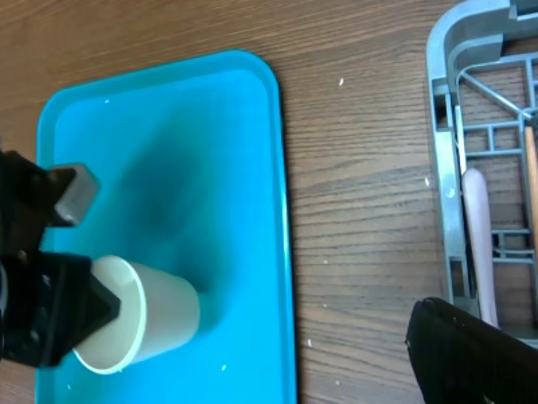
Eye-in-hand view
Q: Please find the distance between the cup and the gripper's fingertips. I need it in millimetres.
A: 224 mm
